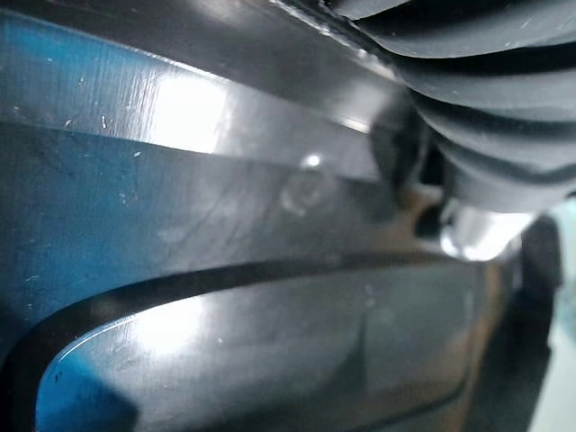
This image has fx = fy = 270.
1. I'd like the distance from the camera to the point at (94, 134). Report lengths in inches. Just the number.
4.5
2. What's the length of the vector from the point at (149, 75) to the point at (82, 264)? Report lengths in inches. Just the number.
3.4
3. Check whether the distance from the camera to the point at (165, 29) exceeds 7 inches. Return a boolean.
False
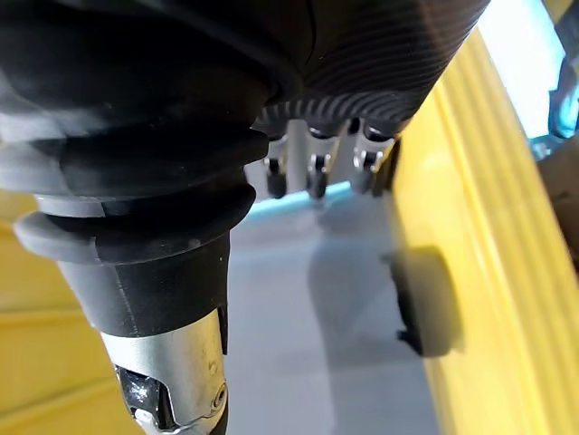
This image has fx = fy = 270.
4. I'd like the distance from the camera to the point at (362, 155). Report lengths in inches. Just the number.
6.1
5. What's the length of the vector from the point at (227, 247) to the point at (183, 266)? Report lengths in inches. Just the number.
0.6
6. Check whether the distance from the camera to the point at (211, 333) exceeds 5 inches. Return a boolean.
False
